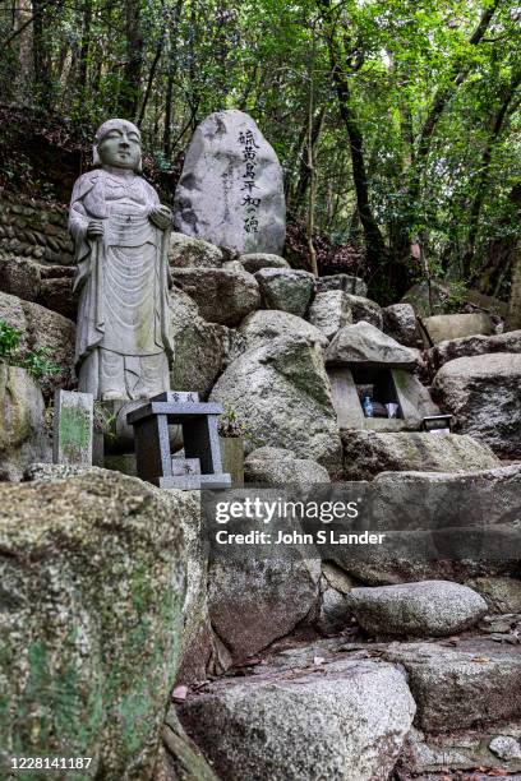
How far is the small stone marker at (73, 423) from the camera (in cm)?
378.7
